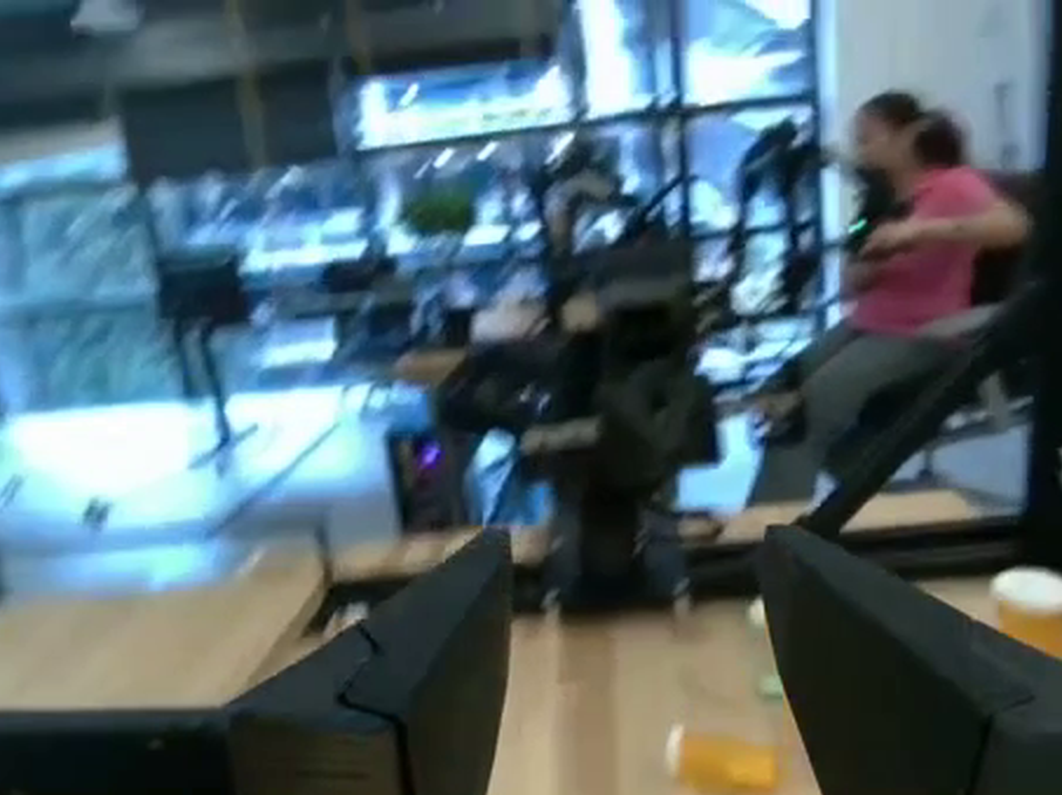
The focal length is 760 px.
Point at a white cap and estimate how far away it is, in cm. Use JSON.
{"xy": [1035, 589], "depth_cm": 48.2}
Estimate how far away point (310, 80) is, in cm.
355.5
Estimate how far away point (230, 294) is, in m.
3.753
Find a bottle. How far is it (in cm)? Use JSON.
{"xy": [716, 763], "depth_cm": 44.0}
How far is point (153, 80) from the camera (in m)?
3.532
